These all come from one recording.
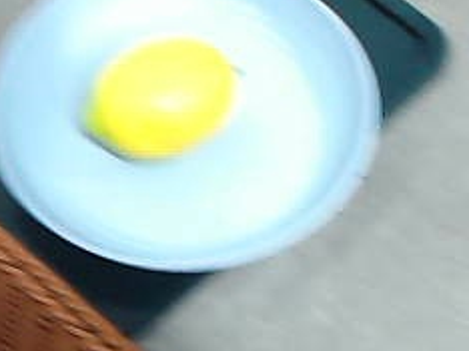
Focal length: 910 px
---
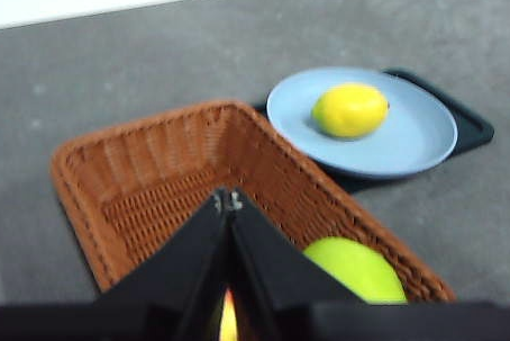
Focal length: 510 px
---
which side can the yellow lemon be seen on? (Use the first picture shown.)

left

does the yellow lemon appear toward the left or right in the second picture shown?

right

